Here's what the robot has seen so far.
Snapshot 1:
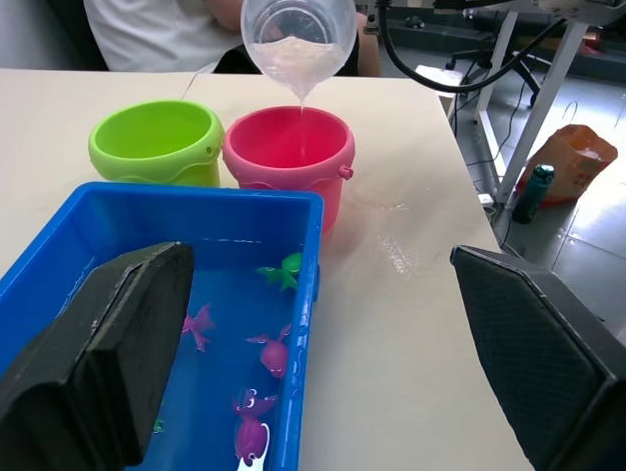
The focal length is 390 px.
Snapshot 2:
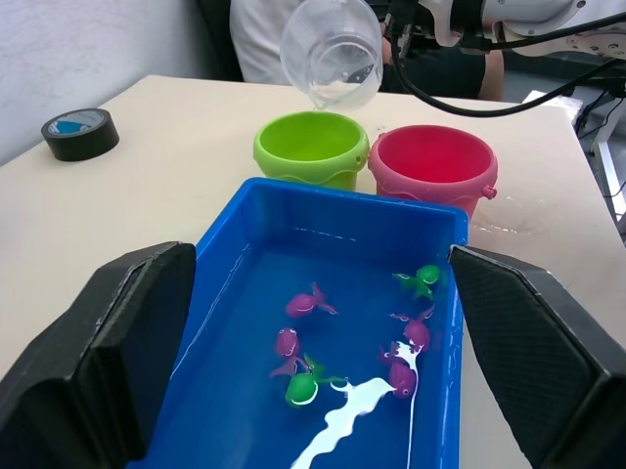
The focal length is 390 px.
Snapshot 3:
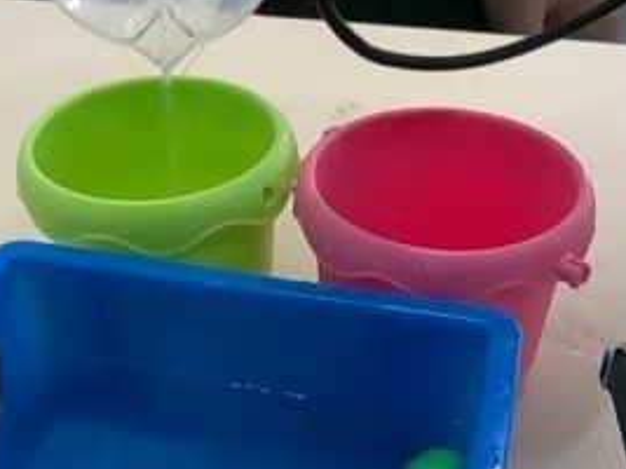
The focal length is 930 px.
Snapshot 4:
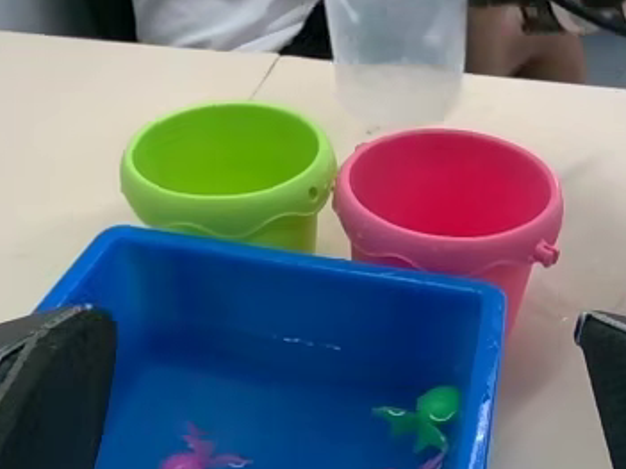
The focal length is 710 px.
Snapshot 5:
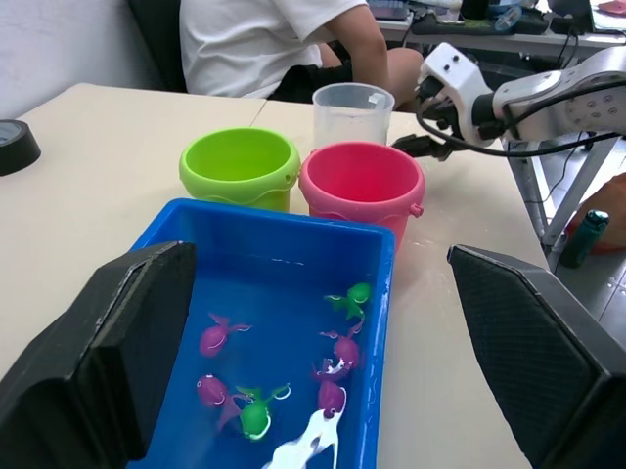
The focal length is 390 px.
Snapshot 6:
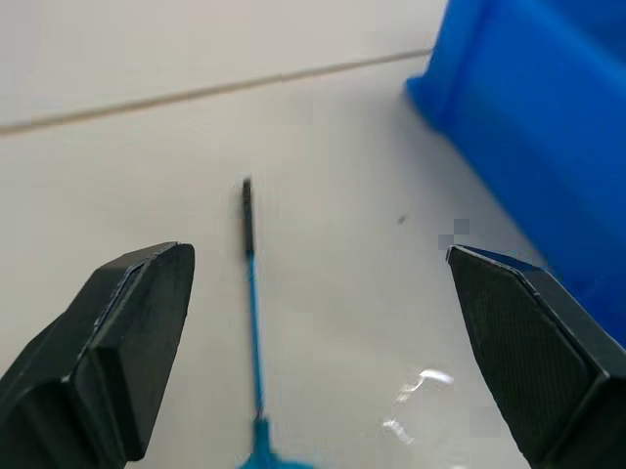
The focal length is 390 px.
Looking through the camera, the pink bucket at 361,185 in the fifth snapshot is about 16.6 inches away.
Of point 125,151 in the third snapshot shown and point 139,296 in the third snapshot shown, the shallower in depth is point 139,296 in the third snapshot shown.
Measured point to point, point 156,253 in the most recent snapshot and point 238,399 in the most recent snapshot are 3.0 inches apart.
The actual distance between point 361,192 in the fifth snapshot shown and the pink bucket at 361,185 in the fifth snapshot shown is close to 0.3 inches.
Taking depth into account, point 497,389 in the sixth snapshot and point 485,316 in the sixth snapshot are 0.6 inches apart.
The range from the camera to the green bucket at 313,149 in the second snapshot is 17.9 inches.
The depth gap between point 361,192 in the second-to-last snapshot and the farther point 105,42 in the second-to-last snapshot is 16.6 inches.
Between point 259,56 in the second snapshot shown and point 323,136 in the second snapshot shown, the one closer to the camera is point 323,136 in the second snapshot shown.
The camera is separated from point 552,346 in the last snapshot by 2.5 inches.
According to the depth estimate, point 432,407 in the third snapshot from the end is 12.4 inches from the camera.
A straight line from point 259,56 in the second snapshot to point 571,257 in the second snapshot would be 33.9 inches long.
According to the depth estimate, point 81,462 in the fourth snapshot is 3.2 inches from the camera.
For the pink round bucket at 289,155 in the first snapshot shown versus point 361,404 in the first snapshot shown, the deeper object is the pink round bucket at 289,155 in the first snapshot shown.
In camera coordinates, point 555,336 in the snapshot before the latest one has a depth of 2.4 inches.
